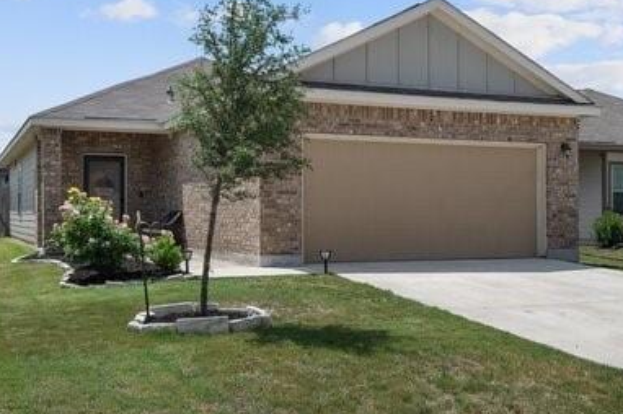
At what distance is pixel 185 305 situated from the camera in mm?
9562

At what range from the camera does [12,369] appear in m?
7.30

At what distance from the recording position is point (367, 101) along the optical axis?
15.3 m

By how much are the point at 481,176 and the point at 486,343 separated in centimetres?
869

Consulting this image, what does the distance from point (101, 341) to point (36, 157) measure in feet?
42.7

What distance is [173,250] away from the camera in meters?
13.8

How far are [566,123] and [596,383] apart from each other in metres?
11.0

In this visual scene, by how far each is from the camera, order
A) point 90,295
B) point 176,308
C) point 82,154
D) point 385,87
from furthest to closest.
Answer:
1. point 82,154
2. point 385,87
3. point 90,295
4. point 176,308

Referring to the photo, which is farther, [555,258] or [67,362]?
[555,258]

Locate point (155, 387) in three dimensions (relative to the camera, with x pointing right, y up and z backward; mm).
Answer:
(-1218, -1412, -6670)

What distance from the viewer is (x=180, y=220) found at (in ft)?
60.3

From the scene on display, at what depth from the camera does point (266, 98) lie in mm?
8899

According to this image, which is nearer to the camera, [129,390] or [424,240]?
[129,390]

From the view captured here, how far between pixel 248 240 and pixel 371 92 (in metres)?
3.47

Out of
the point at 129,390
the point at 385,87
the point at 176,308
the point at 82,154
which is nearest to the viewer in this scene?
the point at 129,390

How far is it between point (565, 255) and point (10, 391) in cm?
1293

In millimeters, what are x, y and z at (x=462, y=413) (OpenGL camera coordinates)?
(1129, -1543, -6262)

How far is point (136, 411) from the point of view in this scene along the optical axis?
6057mm

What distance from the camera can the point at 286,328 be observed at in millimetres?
8912

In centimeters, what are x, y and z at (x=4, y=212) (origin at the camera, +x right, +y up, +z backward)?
(-1076, -20, -3019)

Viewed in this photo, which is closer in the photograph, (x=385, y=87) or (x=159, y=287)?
(x=159, y=287)

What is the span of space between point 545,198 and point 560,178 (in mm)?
514

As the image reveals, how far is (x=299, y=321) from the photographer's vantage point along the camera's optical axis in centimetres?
933
